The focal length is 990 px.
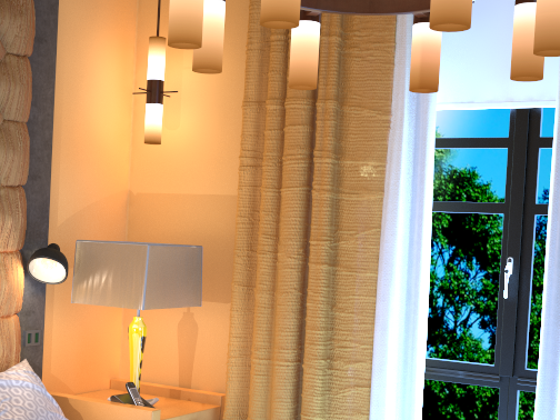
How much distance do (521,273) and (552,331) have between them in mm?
458

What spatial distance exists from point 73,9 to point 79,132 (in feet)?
1.96

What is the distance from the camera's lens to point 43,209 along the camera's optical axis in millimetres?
4582

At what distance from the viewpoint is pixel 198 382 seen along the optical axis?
502cm

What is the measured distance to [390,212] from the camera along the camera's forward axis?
4418 mm

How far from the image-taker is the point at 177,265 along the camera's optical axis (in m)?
4.58

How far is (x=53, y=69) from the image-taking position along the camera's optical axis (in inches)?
182

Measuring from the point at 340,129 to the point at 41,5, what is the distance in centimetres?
149

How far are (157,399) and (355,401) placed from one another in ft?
3.13

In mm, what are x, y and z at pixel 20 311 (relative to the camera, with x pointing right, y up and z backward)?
(-1196, -467, -4452)

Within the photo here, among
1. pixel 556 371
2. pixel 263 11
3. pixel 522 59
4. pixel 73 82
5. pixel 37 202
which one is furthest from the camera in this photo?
pixel 73 82

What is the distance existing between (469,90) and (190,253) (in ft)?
4.93

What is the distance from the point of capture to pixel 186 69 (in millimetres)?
5145

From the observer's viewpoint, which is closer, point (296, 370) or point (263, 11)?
point (263, 11)

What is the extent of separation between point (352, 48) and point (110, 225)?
1575 mm

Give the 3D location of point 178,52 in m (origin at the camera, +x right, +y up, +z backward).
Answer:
(-0.53, 0.82, -5.17)

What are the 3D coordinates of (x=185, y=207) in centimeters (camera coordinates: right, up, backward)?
(-49, 1, -511)

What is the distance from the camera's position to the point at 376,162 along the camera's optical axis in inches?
176

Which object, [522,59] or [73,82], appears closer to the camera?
[522,59]

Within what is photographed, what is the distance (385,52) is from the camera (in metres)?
4.48

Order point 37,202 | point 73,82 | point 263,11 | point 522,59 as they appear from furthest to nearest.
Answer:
point 73,82 → point 37,202 → point 522,59 → point 263,11

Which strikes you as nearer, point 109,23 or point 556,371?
point 556,371

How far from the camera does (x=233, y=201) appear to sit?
4.97m
